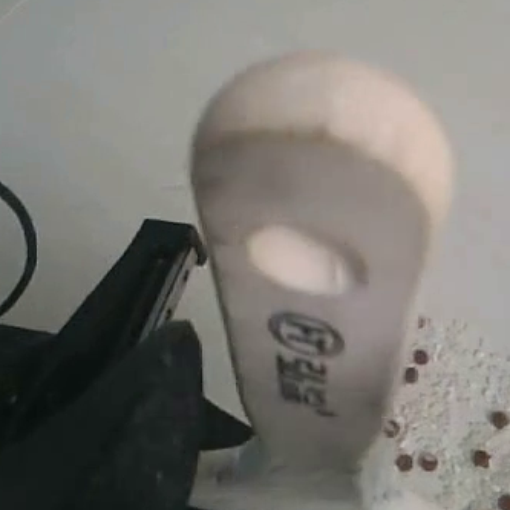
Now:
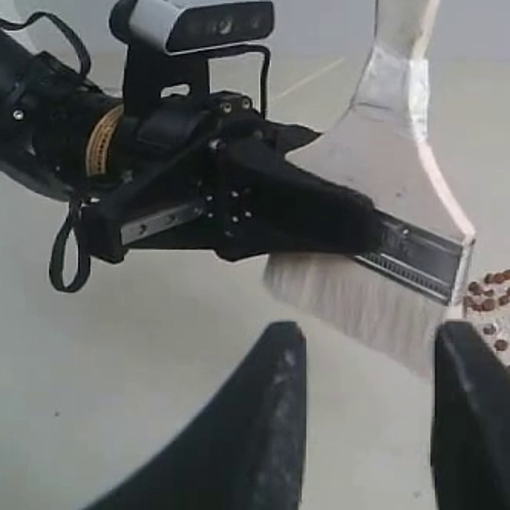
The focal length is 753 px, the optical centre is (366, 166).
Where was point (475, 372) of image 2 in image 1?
on the gripper
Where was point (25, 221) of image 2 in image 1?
out of view
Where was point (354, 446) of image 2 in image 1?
out of view
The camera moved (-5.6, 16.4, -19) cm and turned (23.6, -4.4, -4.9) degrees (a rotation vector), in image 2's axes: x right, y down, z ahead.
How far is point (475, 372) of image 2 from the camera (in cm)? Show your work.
Match in image 1: it moves with the camera, so can't triangulate
Depth ≈ 9.8 cm
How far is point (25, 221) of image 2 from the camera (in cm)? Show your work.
Match in image 1: out of view, so can't triangulate
Depth ≈ 90.9 cm
